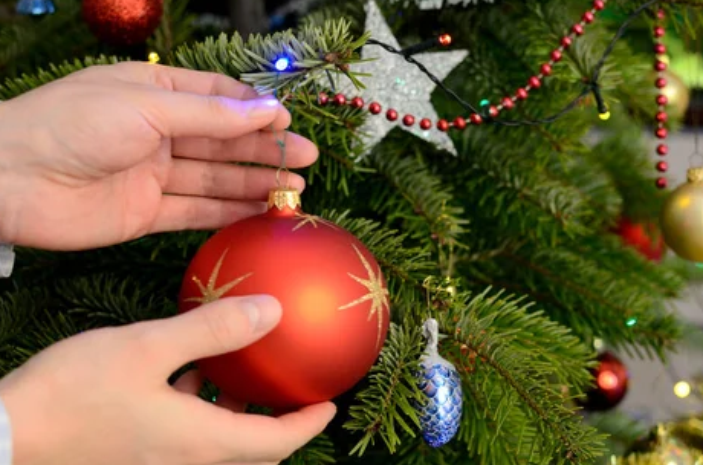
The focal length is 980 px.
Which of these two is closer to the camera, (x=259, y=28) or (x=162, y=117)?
(x=162, y=117)

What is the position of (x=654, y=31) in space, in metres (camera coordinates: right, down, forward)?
(0.22, -0.15, 0.72)

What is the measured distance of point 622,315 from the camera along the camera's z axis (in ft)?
2.46

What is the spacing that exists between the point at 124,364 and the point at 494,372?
234mm

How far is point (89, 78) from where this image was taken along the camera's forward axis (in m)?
0.55

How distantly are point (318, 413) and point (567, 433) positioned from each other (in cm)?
15

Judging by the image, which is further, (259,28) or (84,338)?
(259,28)

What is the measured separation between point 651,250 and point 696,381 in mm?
201

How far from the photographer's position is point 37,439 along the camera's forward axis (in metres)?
0.45

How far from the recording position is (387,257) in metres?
0.61

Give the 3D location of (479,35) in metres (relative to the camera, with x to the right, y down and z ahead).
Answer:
(0.10, -0.16, 0.80)

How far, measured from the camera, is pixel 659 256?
114cm

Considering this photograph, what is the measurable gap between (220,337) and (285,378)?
0.15 feet

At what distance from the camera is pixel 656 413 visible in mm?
1388

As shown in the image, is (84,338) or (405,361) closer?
(84,338)

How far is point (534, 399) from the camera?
0.56 meters

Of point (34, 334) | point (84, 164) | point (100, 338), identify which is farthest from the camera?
point (34, 334)

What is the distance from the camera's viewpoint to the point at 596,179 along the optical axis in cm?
89

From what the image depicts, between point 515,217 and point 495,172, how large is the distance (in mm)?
45

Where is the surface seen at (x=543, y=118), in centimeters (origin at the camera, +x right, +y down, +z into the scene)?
(14, -8, 72)

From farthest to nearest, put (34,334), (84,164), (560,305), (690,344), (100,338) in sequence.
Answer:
(690,344) → (560,305) → (34,334) → (84,164) → (100,338)

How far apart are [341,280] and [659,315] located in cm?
39

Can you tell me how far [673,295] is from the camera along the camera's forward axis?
89 cm
